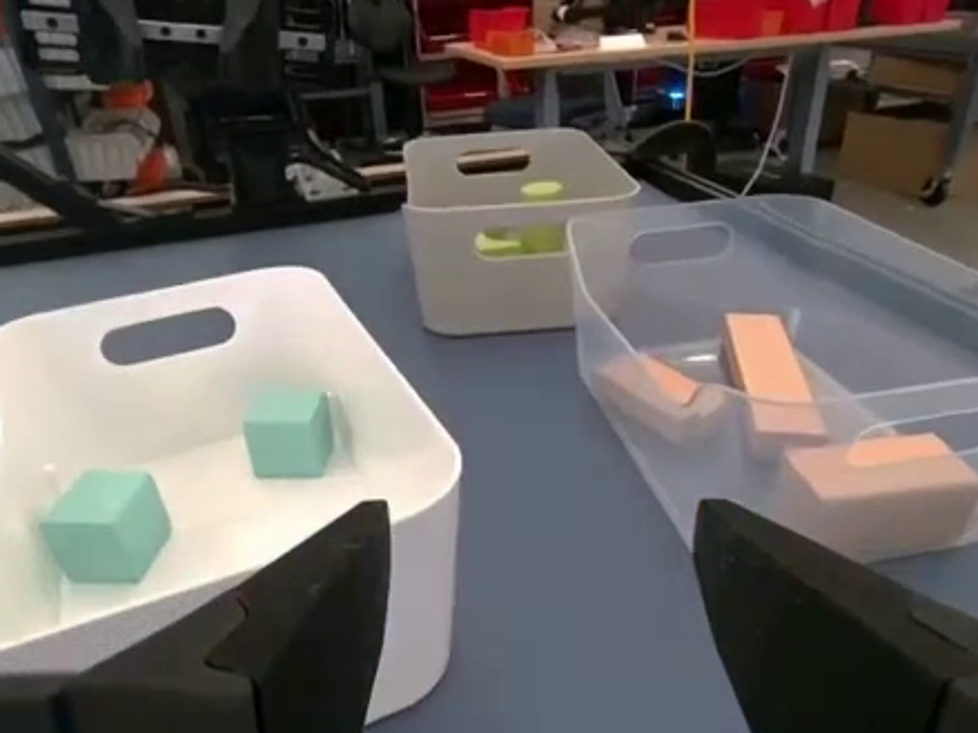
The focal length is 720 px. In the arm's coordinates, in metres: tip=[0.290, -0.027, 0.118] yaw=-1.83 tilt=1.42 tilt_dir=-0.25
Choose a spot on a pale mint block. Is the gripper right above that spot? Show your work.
Pale mint block: pixel (108, 520)
Where the gripper would land: below the picture
Offset right in the picture ≈ -0.147 m
Offset up in the picture ≈ 0.118 m
Picture right, in the arm's axes = (cos(yaw), sin(yaw)) = (cos(-1.83), sin(-1.83)) = (-0.256, -0.967)
Picture up, in the arm's axes = (-sin(yaw), cos(yaw)) = (0.967, -0.256)
Move = offset right × picture right + offset up × picture up = -0.147 × (-0.256, -0.967) + 0.118 × (0.967, -0.256) = (0.152, 0.112) m
New position = tip + move = (0.290, -0.027) + (0.152, 0.112) = (0.442, 0.085) m
Distance to move = √(0.152² + 0.112²) = 0.189 m
Lined up (within 0.02 m)? 0.189 ≥ 0.02, so no
